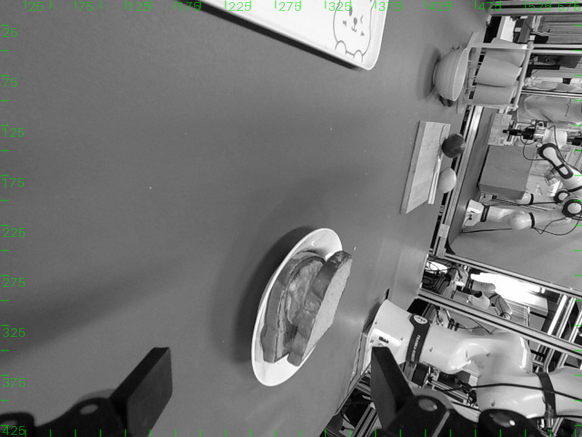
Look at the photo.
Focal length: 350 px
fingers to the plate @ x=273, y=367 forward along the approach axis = 29.4 centimeters
